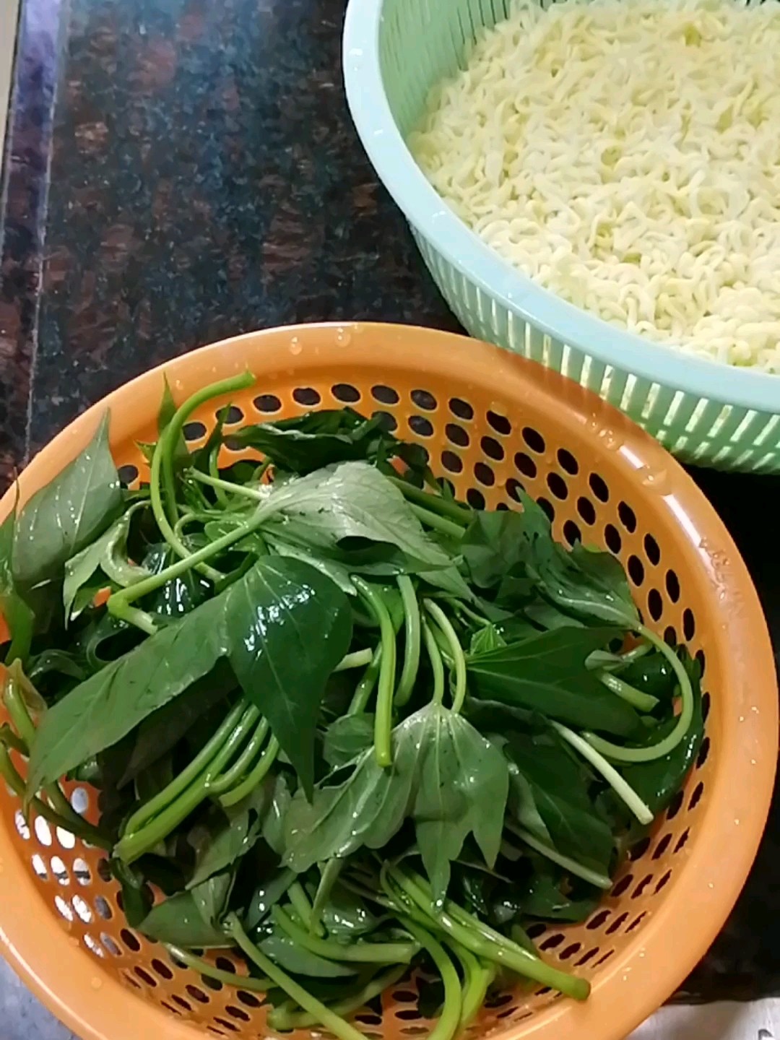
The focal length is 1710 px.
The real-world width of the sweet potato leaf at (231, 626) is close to 7cm.
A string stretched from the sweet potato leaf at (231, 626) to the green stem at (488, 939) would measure 14cm.
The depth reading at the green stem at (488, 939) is 57cm.
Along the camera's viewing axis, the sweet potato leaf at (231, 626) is 54cm out.
